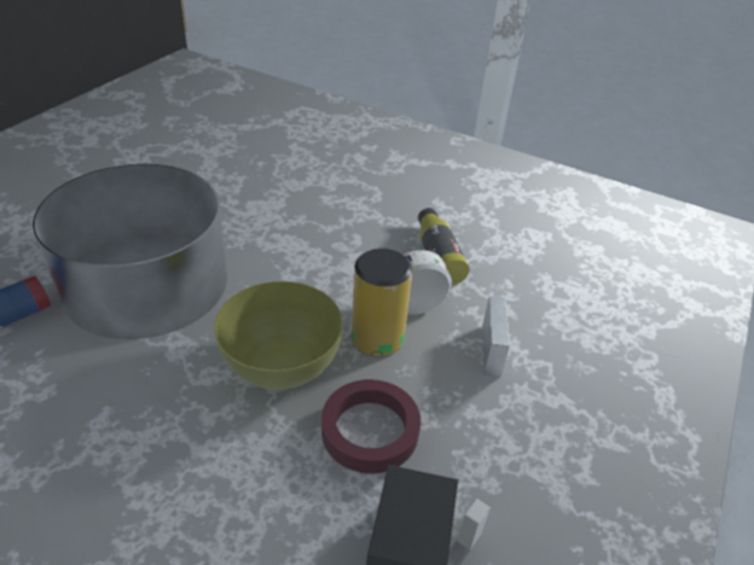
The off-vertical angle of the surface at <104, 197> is 1°.
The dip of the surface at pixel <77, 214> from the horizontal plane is 89°.
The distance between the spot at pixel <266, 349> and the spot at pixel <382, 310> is 15.5 cm.
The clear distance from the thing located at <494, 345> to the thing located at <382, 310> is 9.9 cm.
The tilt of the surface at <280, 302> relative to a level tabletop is 69°.
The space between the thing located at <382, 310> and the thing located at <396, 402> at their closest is 5.3 cm.
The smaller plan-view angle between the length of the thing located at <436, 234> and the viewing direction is 15°.
